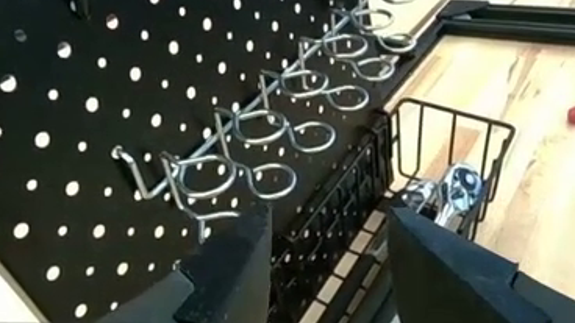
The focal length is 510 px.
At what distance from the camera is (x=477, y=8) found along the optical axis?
2.477ft

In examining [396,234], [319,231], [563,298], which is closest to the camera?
[563,298]

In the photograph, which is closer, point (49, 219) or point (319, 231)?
point (49, 219)

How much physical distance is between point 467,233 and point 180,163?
279 mm

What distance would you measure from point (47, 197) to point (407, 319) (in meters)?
0.163

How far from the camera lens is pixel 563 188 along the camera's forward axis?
0.472 meters

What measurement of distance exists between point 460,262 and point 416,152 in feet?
1.625

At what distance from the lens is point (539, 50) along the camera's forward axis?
66.5 cm

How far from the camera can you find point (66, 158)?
0.208m

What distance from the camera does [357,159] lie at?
0.415 metres

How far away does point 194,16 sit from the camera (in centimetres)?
25.1

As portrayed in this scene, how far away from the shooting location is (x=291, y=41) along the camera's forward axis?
0.316 metres

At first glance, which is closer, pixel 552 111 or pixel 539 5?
pixel 552 111

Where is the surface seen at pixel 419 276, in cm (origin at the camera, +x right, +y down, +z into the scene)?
(2.3, 2.0, 8.7)

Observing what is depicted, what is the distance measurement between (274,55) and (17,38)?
0.154 metres

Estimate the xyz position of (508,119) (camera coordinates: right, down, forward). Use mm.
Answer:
(249, -48, 568)

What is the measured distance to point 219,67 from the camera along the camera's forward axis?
0.274m

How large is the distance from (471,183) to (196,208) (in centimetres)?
27.7

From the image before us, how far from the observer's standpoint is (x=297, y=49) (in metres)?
0.323

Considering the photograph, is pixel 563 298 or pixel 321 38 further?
pixel 321 38

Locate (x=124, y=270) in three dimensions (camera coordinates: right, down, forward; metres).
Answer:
(-0.078, 0.052, 0.243)

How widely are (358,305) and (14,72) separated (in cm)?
28.4

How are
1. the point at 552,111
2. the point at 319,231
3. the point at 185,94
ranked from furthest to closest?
the point at 552,111
the point at 319,231
the point at 185,94
